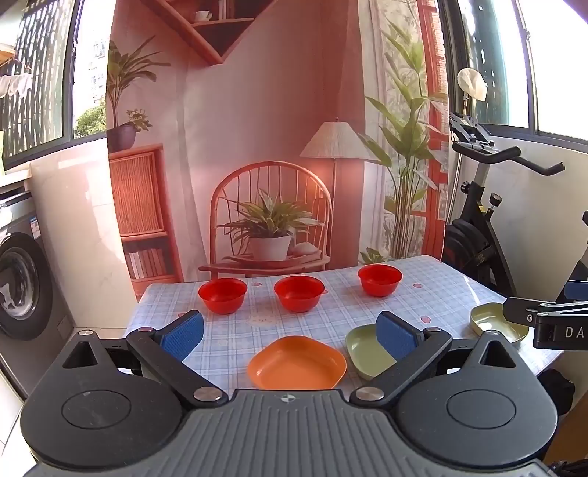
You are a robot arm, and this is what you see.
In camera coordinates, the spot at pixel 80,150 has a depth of 87.8 cm.
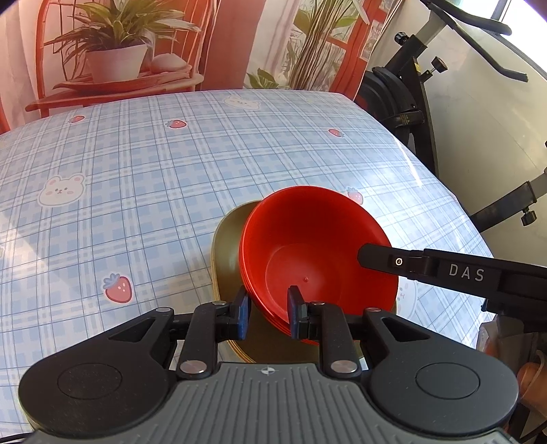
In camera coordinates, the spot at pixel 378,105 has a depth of 75.1 cm.
